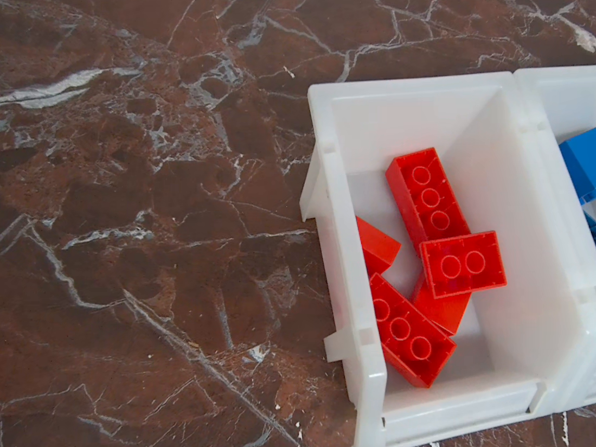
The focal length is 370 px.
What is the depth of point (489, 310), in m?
0.234
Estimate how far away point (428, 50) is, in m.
0.309
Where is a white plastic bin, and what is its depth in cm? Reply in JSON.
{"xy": [539, 329], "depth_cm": 19.6}
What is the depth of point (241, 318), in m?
0.236
